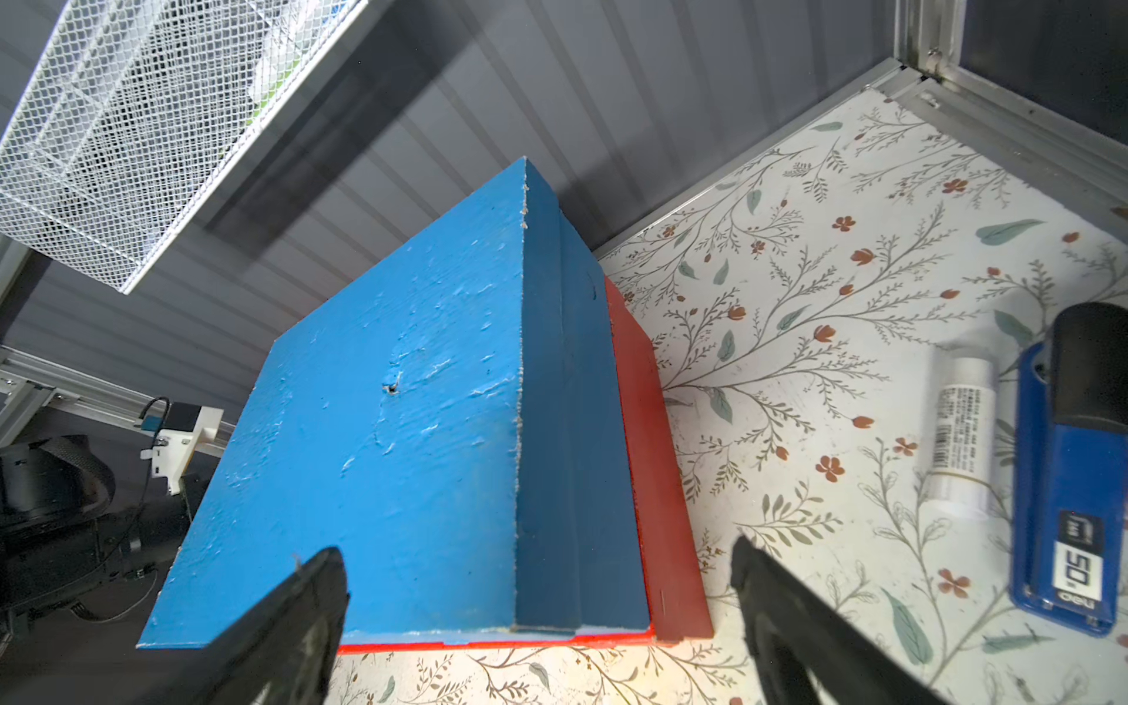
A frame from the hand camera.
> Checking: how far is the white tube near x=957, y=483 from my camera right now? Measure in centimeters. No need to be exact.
23cm
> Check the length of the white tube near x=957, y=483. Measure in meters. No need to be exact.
0.09m
